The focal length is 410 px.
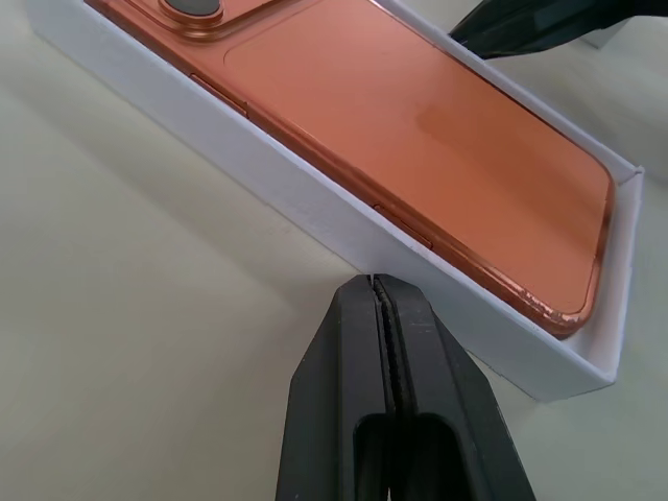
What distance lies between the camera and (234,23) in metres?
0.114

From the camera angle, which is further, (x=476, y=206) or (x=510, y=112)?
(x=510, y=112)

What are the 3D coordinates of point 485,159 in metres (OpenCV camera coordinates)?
(0.045, -0.028, 0.125)

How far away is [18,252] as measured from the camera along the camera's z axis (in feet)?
0.280

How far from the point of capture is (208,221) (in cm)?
10.0

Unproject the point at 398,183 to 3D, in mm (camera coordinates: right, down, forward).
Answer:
(15, -17, 102)

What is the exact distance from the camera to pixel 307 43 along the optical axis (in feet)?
0.408

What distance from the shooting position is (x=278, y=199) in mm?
104

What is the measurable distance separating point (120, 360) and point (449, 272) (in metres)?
0.071

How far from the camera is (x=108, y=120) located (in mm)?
106

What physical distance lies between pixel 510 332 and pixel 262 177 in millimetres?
69

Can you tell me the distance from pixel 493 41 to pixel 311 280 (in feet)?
0.400

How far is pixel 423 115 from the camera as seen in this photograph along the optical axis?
4.96 inches

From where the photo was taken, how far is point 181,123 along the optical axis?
106mm

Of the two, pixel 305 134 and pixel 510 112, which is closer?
pixel 305 134

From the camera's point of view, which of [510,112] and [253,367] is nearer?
[253,367]

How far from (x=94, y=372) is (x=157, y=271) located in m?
0.024

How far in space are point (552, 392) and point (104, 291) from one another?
0.106 metres

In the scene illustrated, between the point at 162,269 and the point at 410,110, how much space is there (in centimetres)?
8.4

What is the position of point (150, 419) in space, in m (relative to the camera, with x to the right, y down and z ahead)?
(-0.036, 0.032, 0.078)

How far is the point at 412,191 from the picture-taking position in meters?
0.102
